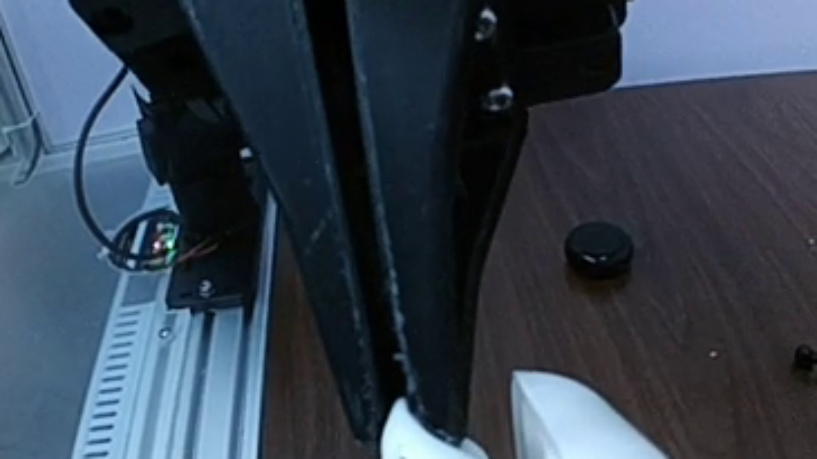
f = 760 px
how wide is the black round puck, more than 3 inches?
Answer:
no
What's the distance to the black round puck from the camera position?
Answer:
The distance between the lens and the black round puck is 20.9 inches.
